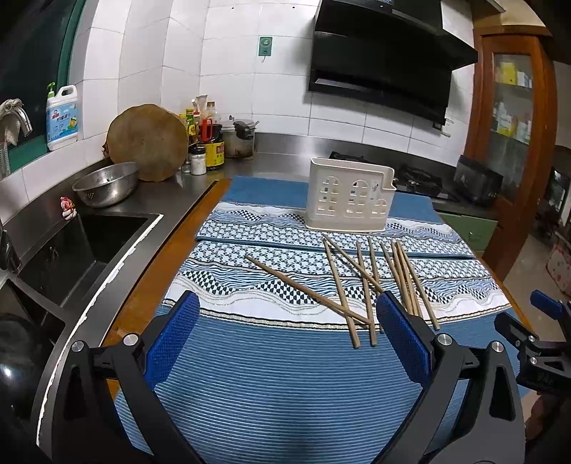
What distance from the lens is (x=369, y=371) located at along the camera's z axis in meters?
0.21

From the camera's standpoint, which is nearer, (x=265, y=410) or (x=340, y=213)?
(x=265, y=410)

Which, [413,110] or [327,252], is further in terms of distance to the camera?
[413,110]

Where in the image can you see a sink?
(89, 246)

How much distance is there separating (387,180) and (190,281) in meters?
0.46

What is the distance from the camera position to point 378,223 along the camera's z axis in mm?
480

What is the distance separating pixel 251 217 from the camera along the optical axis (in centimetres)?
50.0

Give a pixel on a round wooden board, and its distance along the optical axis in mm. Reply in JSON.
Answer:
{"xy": [147, 141], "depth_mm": 639}

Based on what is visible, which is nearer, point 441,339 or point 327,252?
point 441,339

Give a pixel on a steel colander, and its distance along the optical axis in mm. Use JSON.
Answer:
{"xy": [107, 183], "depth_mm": 485}

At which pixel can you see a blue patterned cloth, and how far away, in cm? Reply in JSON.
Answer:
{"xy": [271, 385], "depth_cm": 19.7}

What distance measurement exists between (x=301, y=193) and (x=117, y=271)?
0.51m

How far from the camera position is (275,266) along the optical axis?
14.37 inches

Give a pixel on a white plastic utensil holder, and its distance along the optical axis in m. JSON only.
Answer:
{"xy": [349, 194], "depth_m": 0.432}

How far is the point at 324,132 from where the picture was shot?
3.857ft

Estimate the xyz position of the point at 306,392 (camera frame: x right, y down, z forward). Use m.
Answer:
(0.019, 0.175, 0.191)

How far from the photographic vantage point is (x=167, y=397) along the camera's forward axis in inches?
6.26

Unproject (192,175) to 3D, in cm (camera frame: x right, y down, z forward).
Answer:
(-38.1, -22.0, 79.6)

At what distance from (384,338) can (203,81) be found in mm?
1396

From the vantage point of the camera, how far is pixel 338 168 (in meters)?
0.40

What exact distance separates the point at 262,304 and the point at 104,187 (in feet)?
1.98

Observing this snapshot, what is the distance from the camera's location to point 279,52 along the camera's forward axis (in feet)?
3.02
